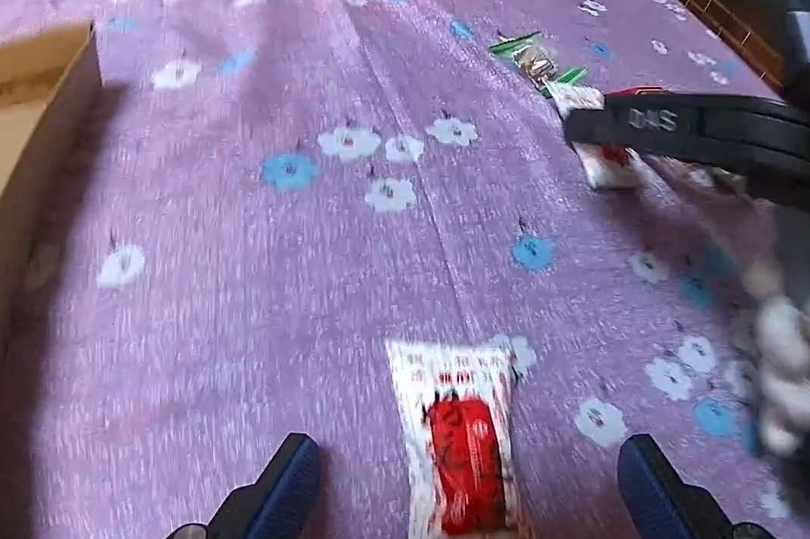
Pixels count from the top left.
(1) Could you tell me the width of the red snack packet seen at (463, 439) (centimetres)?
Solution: Roughly 1.9 centimetres
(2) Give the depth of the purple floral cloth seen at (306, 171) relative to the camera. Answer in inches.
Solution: Roughly 6.9 inches
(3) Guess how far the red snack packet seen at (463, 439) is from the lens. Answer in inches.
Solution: Roughly 5.3 inches
